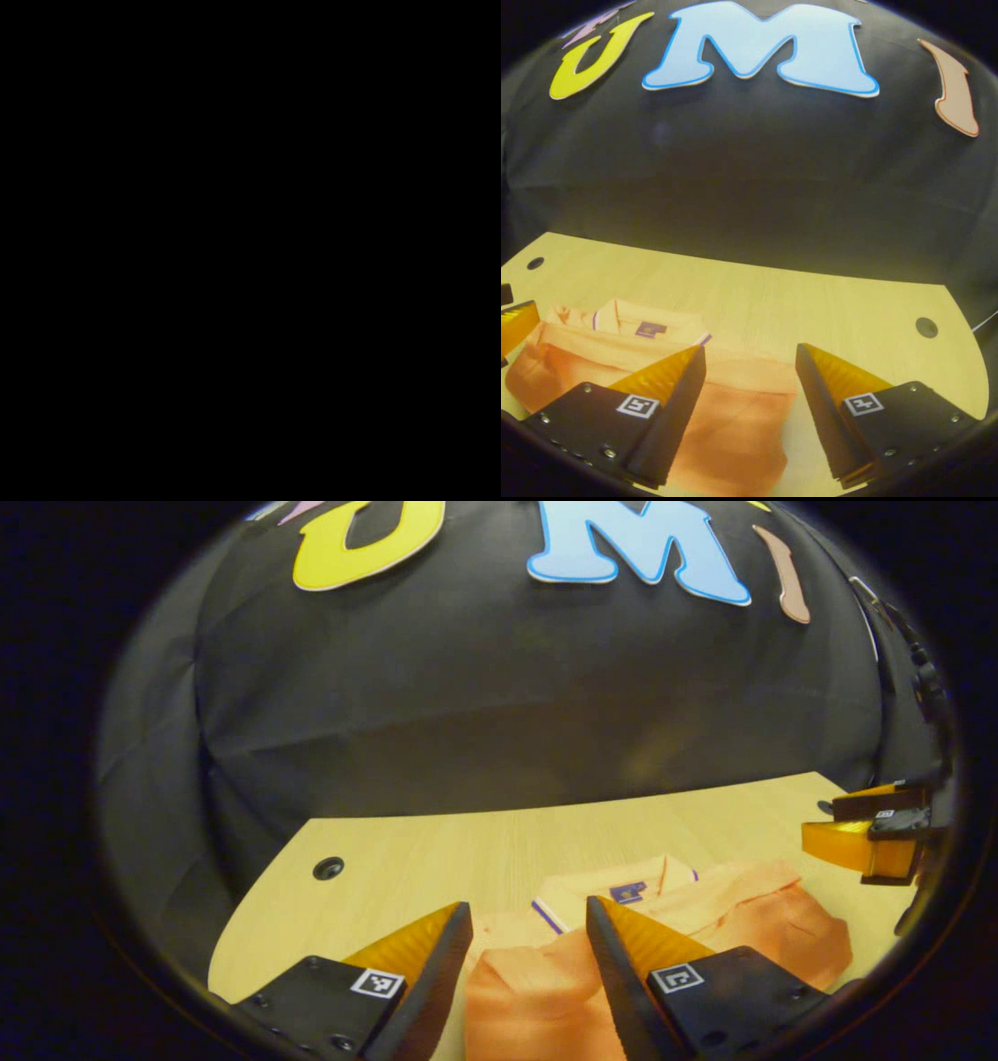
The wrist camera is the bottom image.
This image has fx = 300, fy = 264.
Report the depth value at the pale wood-grain worktop at pixel (490, 853). Roughly is fine. ~34 cm
Camera-to-spot at (525, 934) range? Roughly is fine. ~22 cm
Is the camera closer to the spot at (538, 587) than to the spot at (461, 810)? True or false? True
Tell me the distance from the viewpoint to the spot at (568, 587). Roughly is fine. ~31 cm
distance the pale wood-grain worktop at pixel (490, 853) and the spot at (461, 810)
Roughly is fine. ~16 cm
Compared with the spot at (596, 853), is the spot at (591, 754) closer to the camera? True or false? False
need distance the spot at (538, 587) to the spot at (596, 853)
Roughly is fine. ~41 cm
